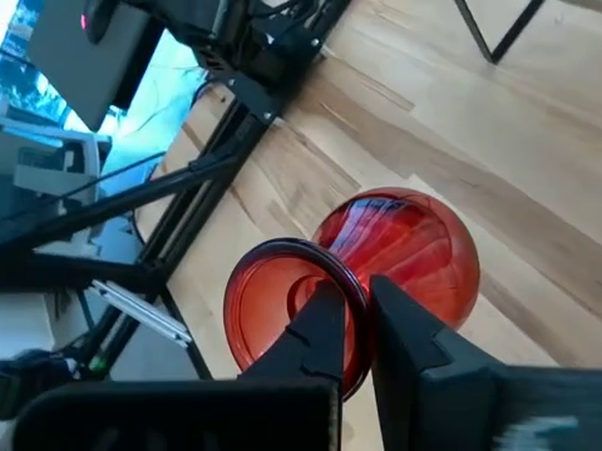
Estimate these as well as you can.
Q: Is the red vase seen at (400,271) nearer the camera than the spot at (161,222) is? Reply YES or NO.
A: YES.
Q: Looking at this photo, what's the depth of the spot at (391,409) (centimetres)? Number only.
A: 7
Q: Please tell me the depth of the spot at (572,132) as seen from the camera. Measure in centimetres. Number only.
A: 32
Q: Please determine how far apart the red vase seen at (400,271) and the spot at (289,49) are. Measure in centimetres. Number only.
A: 45
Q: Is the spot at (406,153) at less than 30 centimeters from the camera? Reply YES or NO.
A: NO.
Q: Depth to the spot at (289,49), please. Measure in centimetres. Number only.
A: 50
